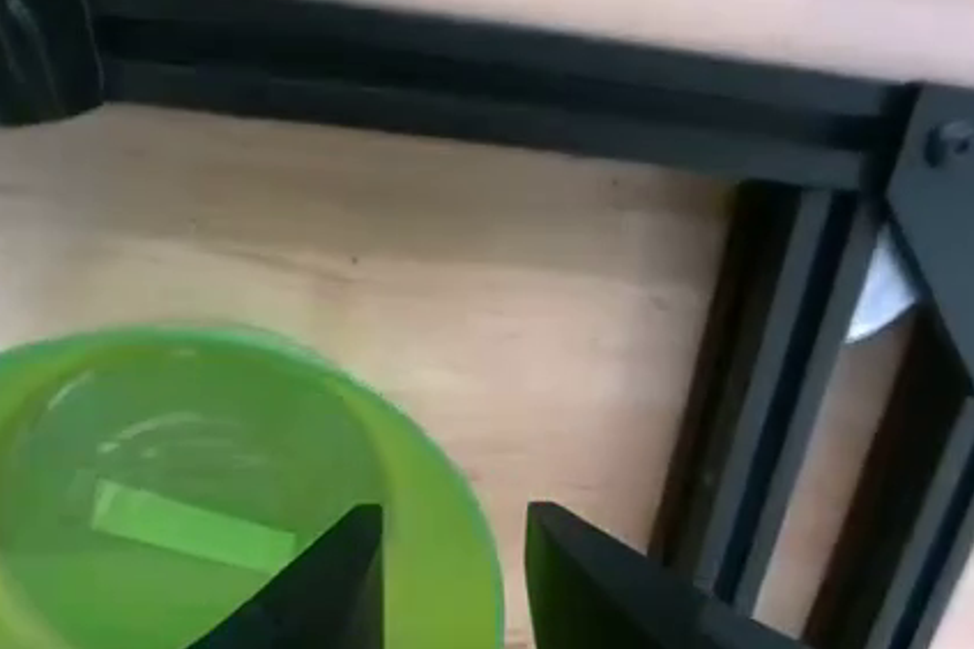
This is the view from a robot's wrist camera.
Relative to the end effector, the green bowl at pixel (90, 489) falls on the left.
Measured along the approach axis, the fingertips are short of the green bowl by 5.2 cm.
